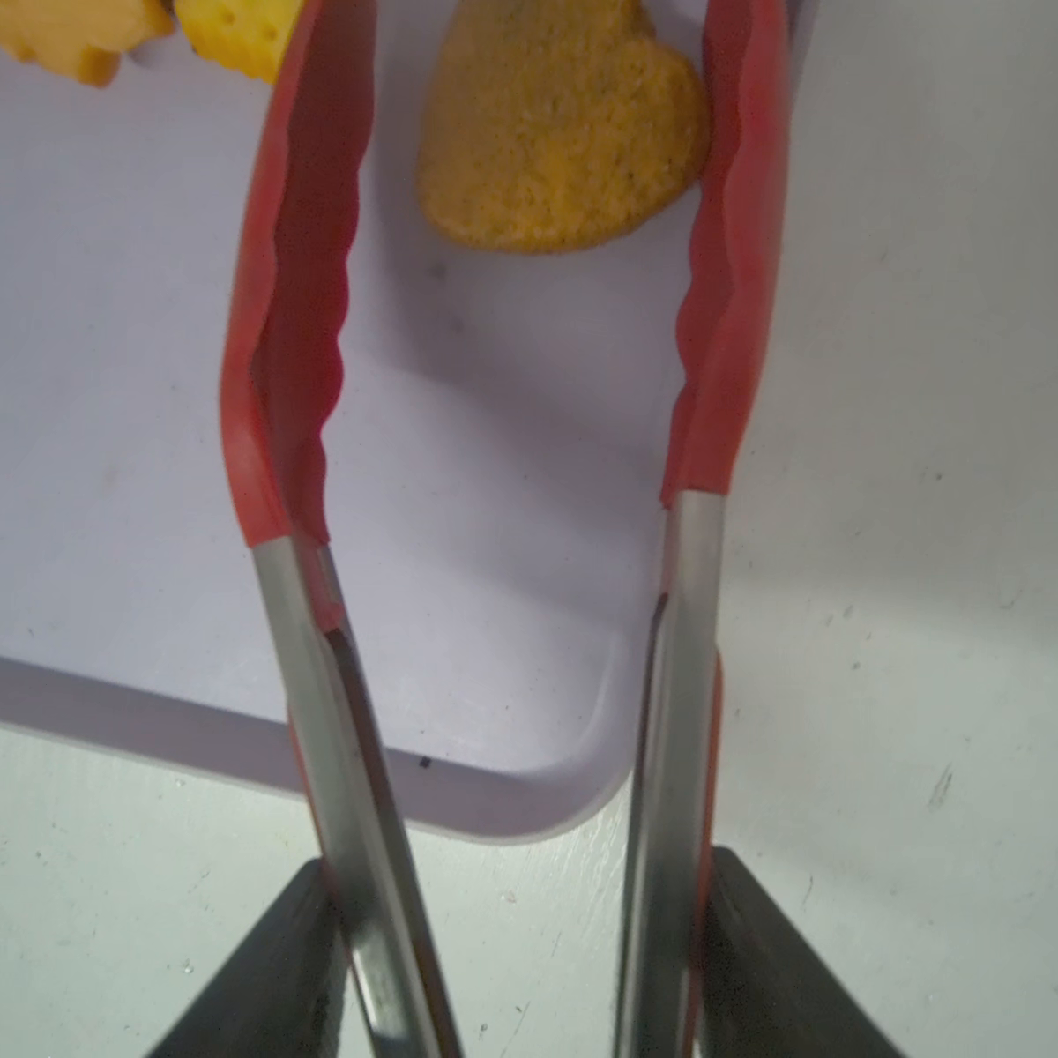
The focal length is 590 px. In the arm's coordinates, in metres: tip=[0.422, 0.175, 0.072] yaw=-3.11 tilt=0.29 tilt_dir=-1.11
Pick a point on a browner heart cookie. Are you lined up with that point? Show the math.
Browner heart cookie: at (562, 138)
Going straight down, the gripper lands at: (511, 729)
Error right in the image ≈ 0.009 m
Error up in the image ≈ 0.113 m
Image right, in the arm's axes = (cos(yaw), sin(yaw)) = (cos(-3.11), sin(-3.11)) = (-1.000, -0.032)
Image up, in the arm's axes = (-sin(yaw), cos(yaw)) = (0.032, -1.000)
Move = error right · image right + error up · image up = 0.009 · (-1.000, -0.032) + 0.113 · (0.032, -1.000) = (-0.005, -0.113) m
Target = tip + move = (0.422, 0.175) + (-0.005, -0.113) = (0.417, 0.062) m
Length of the move = √((-0.005)² + (-0.113)²) = 0.113 m
Lined up (within 0.02 m)? 0.113 ≥ 0.02, so no
